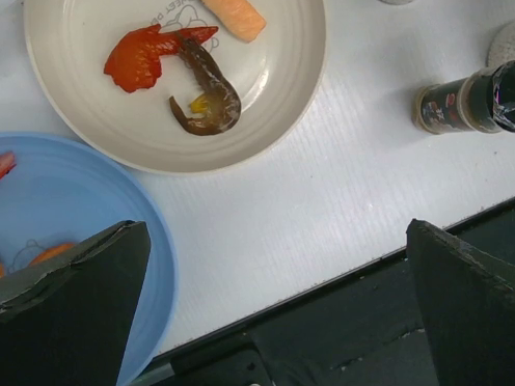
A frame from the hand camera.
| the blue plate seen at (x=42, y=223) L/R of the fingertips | Left |
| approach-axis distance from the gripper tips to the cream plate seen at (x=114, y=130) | 142 millimeters |
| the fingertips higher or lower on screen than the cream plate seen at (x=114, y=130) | Lower |
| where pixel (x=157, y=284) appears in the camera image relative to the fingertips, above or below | Below |
